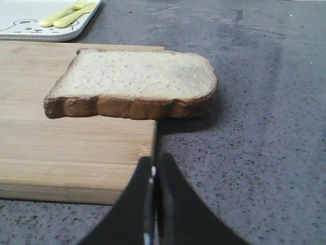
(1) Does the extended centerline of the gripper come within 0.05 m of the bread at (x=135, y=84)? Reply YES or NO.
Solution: YES.
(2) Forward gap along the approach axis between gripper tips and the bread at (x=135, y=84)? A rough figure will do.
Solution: That'd be 16 cm.
